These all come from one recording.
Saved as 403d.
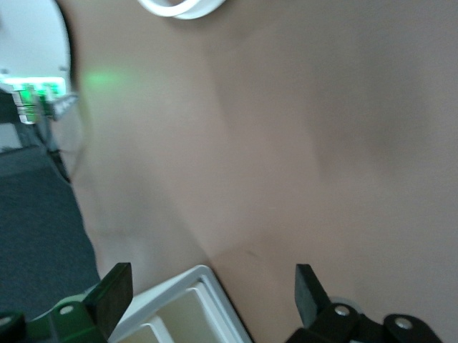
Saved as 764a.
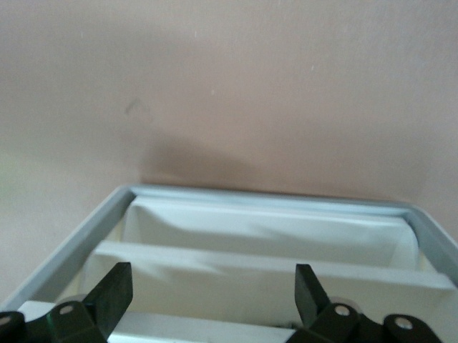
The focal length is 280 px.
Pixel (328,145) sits 238 mm from the camera.
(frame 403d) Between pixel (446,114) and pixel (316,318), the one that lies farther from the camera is pixel (446,114).
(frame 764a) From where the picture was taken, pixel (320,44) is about 204 mm away.
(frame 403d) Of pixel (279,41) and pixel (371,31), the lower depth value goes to pixel (371,31).
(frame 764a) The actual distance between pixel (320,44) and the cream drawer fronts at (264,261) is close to 163 mm.
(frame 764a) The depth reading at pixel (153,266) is 201 mm.
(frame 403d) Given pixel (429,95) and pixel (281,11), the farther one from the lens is pixel (281,11).
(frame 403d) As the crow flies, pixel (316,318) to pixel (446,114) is 141 mm.
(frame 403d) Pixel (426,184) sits 176 mm from the camera.
